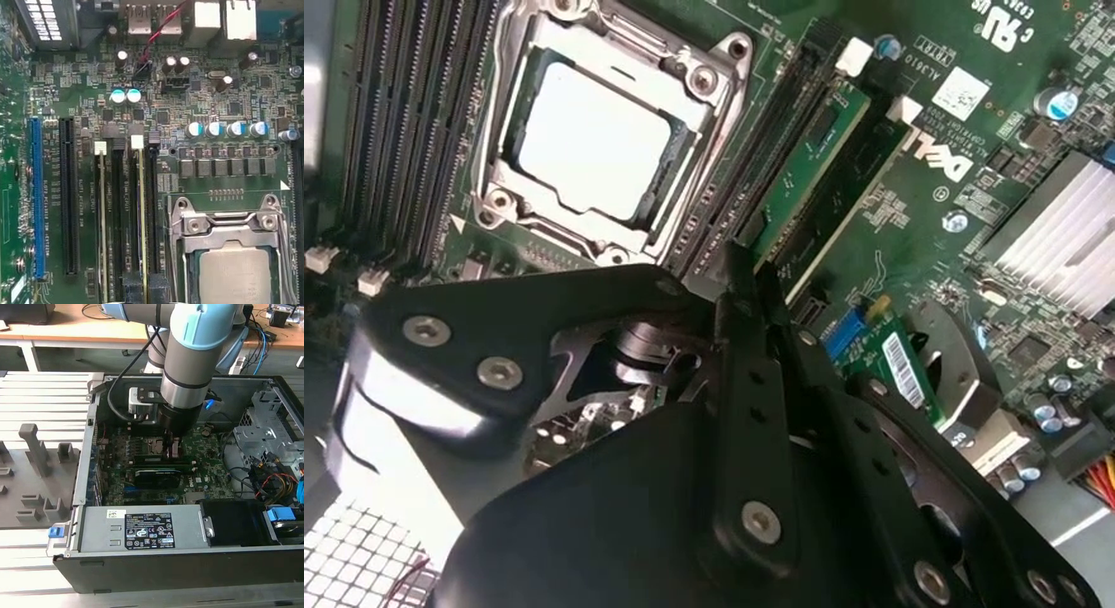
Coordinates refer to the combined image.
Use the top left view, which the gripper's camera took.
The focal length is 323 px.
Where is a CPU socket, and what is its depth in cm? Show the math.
Location: (235, 277)
Edges: (169, 265), (289, 261)
Size in the image = sqrt((289 - 169)^2 + (265 - 261)^2) = 120 px
True size ≈ 7.5 cm
Depth = focal length * true size / size in the image = 323 * 7.5 / 120 = 20.2 cm
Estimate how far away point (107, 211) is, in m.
0.189
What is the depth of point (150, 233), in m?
0.189
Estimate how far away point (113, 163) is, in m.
0.187
